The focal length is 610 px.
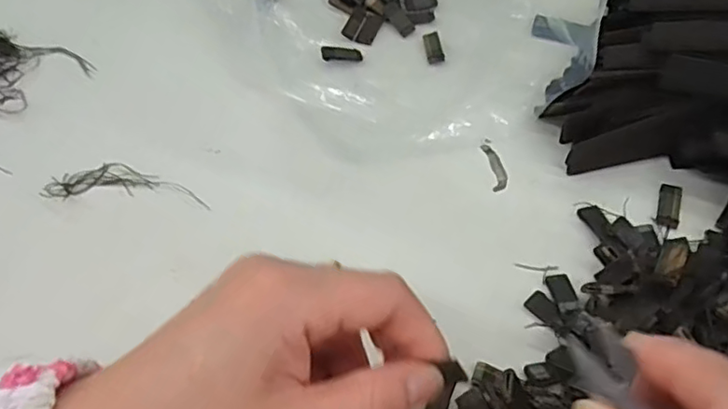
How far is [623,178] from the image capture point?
0.307 meters

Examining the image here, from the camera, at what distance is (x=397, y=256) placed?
10.95 inches

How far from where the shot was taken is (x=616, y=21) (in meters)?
0.330

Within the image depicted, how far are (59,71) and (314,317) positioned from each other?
269 millimetres

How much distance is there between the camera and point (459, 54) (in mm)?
362

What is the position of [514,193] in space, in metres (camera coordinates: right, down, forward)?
(0.076, -0.005, 0.305)

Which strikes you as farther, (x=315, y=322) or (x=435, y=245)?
(x=435, y=245)

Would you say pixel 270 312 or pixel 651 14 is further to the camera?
pixel 651 14

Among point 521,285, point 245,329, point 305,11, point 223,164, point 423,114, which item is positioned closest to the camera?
point 245,329

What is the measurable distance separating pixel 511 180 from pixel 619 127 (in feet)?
0.186

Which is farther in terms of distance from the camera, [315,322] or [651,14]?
[651,14]

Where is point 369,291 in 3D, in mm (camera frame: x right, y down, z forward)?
(2, 27, 188)

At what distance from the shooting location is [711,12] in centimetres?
32.0

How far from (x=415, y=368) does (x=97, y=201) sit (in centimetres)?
19.6

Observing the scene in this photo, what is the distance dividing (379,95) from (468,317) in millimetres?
143

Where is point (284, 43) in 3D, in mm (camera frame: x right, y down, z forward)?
(-48, -98, 369)

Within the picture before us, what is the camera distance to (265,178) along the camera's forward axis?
29.6 cm

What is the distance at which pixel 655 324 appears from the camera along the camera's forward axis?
24.3cm

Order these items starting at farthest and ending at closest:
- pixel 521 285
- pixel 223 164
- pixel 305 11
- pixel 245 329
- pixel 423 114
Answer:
1. pixel 305 11
2. pixel 423 114
3. pixel 223 164
4. pixel 521 285
5. pixel 245 329

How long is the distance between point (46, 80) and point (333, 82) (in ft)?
0.552

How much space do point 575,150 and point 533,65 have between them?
8.0 cm

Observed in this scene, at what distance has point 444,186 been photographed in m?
0.305

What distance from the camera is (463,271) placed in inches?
10.92
